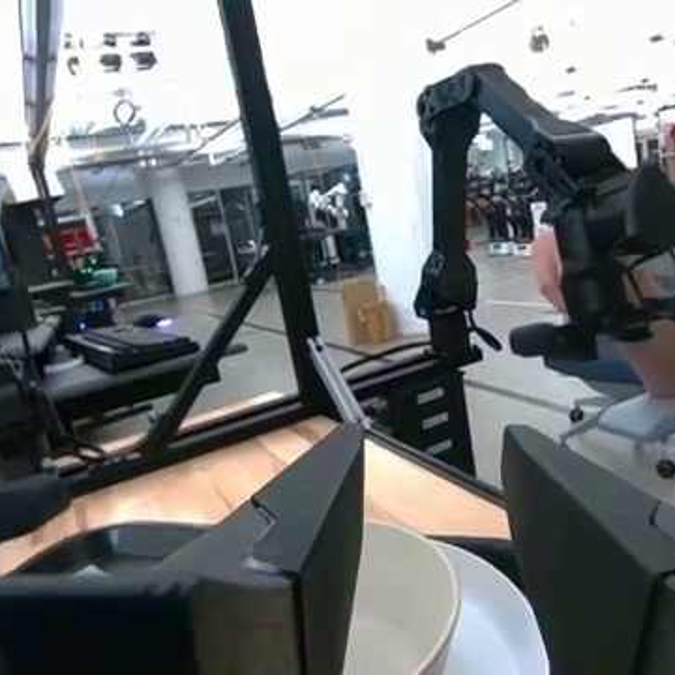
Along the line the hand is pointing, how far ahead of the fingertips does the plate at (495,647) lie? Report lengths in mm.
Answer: approx. 171 millimetres
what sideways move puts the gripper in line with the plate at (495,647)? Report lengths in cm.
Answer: right: 5.7 centimetres
